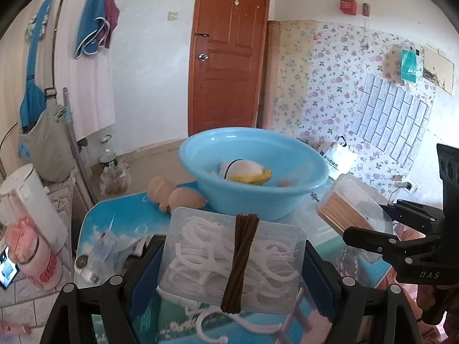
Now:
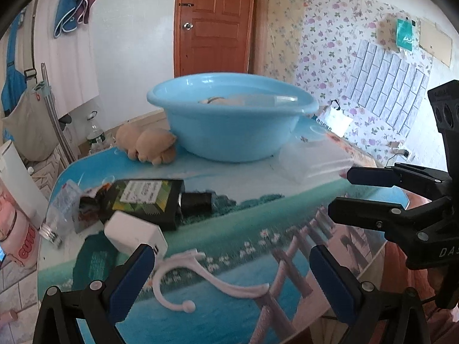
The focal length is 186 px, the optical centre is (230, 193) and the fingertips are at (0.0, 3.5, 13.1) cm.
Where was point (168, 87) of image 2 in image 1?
[196, 145]
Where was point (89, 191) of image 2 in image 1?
[134, 248]
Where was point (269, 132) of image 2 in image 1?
[285, 203]
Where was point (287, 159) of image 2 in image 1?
[299, 219]
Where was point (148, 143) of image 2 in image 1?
[182, 203]
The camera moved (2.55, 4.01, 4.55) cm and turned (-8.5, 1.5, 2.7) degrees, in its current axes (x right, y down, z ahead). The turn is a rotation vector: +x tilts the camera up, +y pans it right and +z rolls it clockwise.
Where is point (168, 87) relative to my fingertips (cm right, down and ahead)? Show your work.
Same point in image 1: (196, 145)
Lens distortion: too large to triangulate
Estimated depth ≈ 25.0 cm
Right of the camera ≈ -9.9 cm
Down from the camera ≈ -17.0 cm
Offset = (right, down, depth) - fingertips = (-9.9, -17.0, 25.0) - (0.0, 3.5, 13.1) = (-9.9, -20.5, 11.9) cm
Between the fingers? no
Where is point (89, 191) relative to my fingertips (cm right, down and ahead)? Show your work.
Same point in image 1: (134, 248)
Lens distortion: too large to triangulate
Estimated depth ≈ 13.8 cm
Right of the camera ≈ -13.2 cm
Down from the camera ≈ -0.2 cm
Offset = (right, down, depth) - fingertips = (-13.2, -0.2, 13.8) - (0.0, 3.5, 13.1) = (-13.2, -3.7, 0.7) cm
Between the fingers? no
